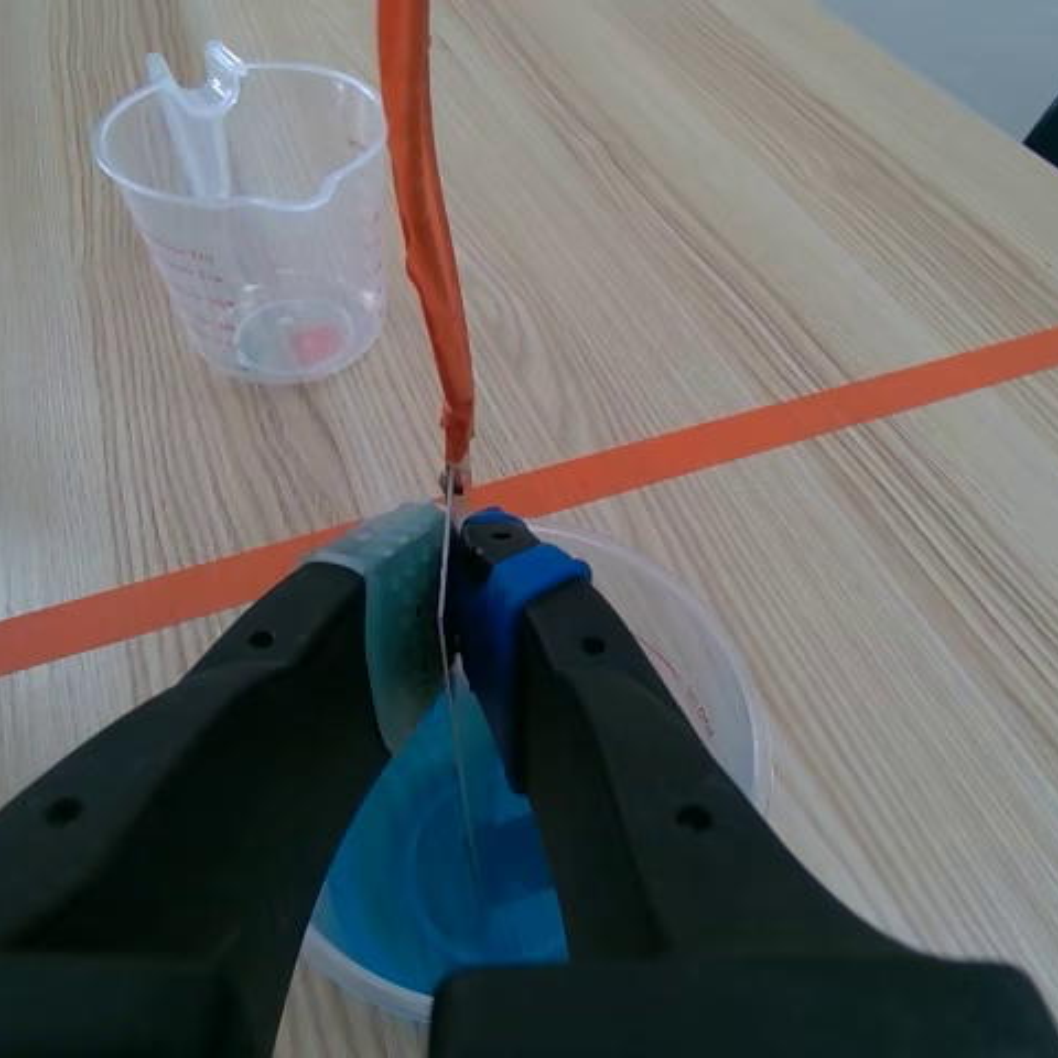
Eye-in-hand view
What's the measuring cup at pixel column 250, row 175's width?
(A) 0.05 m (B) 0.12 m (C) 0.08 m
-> C
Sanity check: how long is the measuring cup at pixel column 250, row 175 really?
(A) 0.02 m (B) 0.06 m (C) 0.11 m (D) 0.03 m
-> C
